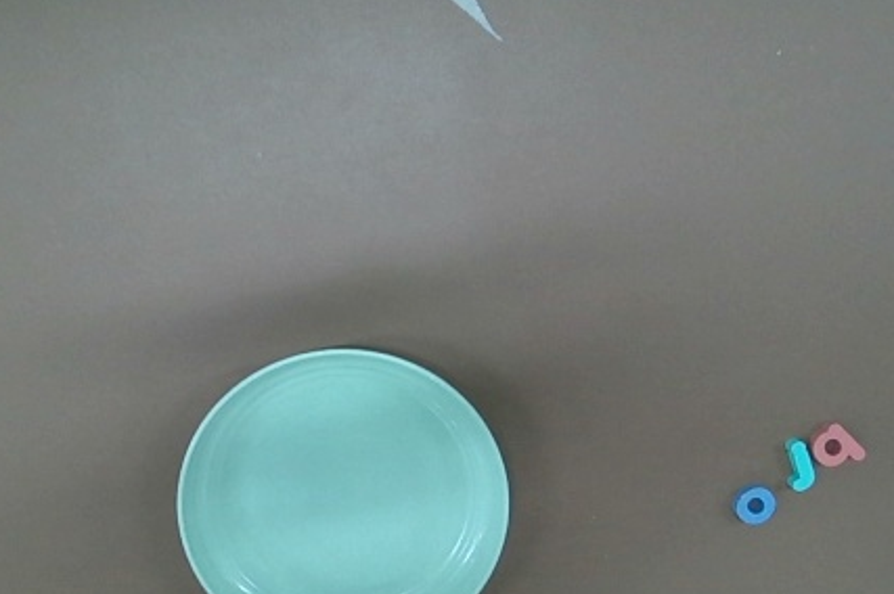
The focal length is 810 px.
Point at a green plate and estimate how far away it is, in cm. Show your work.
Pixel: (344, 490)
Endpoints: (179, 504), (507, 504)
Span in pixels = 507 - 179 = 328 px
Actual span ≈ 19.8 cm
Distance = focal length × actual span / span in pixels = 810 × 19.8 / 328 = 48.9 cm
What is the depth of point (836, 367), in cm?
50.0
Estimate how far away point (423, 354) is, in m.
0.495
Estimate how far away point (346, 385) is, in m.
0.492
